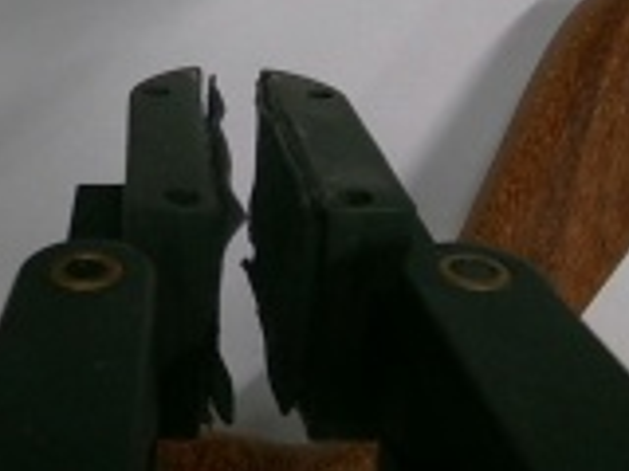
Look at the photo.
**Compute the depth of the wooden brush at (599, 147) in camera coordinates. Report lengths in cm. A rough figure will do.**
14

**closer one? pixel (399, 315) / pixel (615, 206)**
pixel (399, 315)

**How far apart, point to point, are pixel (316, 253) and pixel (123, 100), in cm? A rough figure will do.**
8

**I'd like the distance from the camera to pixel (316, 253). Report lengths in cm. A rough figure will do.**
8

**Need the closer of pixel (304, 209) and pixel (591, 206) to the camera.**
pixel (304, 209)

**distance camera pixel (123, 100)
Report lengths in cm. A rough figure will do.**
15

